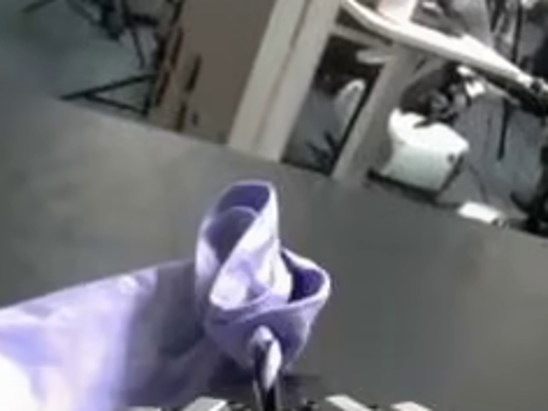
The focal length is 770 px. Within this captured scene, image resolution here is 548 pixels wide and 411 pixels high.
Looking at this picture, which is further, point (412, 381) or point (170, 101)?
point (170, 101)

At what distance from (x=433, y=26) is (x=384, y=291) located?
1162mm

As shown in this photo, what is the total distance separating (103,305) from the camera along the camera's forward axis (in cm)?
28.1

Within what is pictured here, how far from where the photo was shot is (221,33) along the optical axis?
5.143 feet

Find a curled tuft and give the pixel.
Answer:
[261, 275]

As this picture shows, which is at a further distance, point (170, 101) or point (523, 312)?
point (170, 101)

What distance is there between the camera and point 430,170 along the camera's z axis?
3.061 metres

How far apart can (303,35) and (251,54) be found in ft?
0.330

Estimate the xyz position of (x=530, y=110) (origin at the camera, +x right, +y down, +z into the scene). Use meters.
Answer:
(0.578, -0.216, 1.756)

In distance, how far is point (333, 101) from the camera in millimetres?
3612

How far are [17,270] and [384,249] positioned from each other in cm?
29.3

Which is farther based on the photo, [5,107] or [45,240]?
[5,107]

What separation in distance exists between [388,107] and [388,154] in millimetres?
1365

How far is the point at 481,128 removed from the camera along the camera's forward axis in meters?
4.263

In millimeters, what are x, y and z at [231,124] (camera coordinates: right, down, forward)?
(-81, -149, 1396)

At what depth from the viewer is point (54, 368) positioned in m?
0.274

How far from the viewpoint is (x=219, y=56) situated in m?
1.555

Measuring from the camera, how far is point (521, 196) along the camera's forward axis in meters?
3.609
